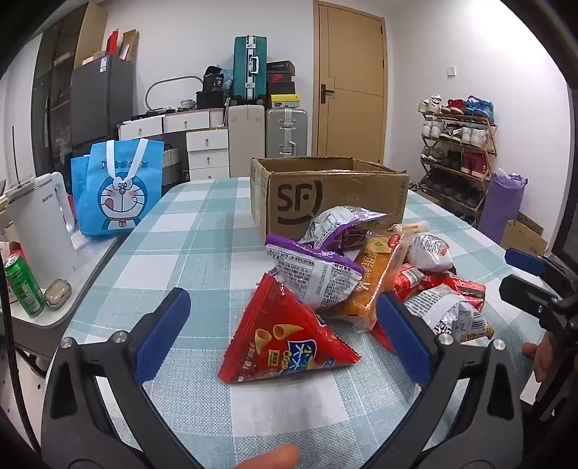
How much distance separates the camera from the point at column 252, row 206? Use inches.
18
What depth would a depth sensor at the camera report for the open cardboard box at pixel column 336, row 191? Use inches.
12
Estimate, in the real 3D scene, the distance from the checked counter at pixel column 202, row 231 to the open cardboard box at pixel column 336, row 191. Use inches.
10
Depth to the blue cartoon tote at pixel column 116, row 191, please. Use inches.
21
